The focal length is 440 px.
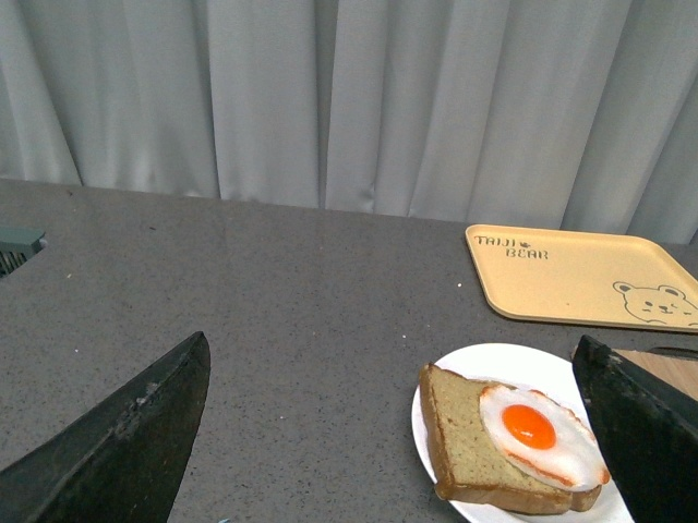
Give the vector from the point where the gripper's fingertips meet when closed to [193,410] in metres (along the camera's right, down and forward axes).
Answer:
(-0.042, 0.011, -0.013)

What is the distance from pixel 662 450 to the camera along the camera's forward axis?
7.4 cm

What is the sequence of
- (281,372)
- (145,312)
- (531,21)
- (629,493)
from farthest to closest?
1. (531,21)
2. (145,312)
3. (281,372)
4. (629,493)

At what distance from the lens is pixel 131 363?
0.43m

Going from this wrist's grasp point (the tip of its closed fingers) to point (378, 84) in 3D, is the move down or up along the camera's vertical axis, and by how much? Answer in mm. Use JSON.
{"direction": "up", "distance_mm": 282}

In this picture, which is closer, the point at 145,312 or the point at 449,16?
the point at 145,312

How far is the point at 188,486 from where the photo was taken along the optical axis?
13.03 inches

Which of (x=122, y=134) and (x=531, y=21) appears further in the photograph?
(x=122, y=134)

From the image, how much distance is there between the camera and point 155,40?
62.2 centimetres

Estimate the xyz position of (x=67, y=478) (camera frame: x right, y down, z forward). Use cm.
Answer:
(-3.8, 2.9, 5.8)

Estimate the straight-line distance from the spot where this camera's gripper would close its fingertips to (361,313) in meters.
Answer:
0.42

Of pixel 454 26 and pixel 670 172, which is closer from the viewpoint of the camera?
pixel 454 26

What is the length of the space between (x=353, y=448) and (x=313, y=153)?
1.560ft

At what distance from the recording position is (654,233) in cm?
73.2

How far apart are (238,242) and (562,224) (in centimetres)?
53.6

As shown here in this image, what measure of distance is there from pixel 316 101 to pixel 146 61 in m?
0.26

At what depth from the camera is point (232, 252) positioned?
2.036 feet

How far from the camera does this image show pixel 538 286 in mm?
594

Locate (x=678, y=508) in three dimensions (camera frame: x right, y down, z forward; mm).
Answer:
(54, 40, 71)

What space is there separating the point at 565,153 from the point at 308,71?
402 millimetres

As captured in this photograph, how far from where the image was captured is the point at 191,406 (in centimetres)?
8.8

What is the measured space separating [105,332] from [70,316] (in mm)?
57

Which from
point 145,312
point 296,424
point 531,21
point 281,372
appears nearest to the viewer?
point 296,424

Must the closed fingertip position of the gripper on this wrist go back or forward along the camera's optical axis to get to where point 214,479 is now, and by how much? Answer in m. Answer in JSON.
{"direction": "forward", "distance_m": 0.234}

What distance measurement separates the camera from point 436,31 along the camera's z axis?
0.58 m

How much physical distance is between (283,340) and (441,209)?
0.38 meters

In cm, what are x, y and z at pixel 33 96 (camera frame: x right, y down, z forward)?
(-49.8, -27.0, 68.2)
